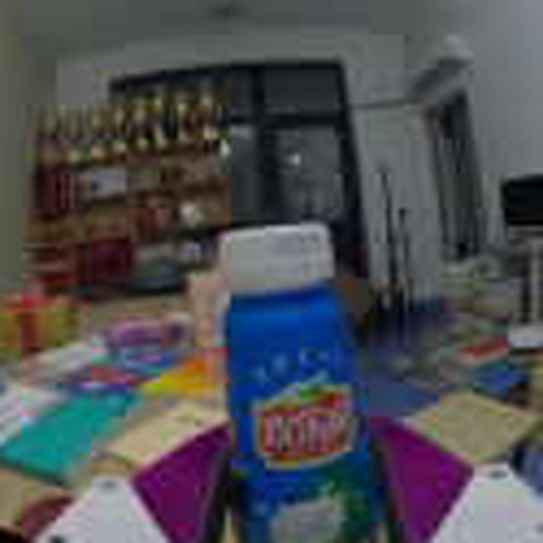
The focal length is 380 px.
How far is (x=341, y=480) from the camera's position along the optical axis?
0.10 m

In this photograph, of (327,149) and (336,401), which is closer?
(336,401)

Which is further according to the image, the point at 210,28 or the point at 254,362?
the point at 210,28

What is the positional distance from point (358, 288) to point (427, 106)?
6.806 ft

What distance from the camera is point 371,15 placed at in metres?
2.99

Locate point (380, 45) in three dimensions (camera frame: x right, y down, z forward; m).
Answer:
(1.120, -2.452, 3.450)

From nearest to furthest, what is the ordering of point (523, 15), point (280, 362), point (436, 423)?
point (280, 362) < point (436, 423) < point (523, 15)

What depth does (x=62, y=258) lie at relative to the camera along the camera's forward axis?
3010mm

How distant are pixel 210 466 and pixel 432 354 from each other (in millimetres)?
2122

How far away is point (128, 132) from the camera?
9.978 feet

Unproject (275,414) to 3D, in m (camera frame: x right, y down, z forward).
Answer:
(0.001, 0.041, 0.104)

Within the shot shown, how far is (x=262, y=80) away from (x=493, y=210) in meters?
2.44

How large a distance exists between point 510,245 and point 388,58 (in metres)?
2.47

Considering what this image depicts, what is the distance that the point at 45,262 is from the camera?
2.98m

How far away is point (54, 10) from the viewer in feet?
6.90

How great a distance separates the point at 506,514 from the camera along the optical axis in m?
0.06

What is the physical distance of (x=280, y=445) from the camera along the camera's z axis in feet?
0.34

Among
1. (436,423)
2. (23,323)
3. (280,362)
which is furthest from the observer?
(436,423)

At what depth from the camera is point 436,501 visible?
0.260 feet

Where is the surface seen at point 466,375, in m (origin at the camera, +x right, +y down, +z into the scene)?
(0.932, 0.504, 1.605)

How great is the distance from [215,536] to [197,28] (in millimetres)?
3895

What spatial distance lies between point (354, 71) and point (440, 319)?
2.59 meters

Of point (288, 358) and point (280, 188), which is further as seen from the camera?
point (280, 188)
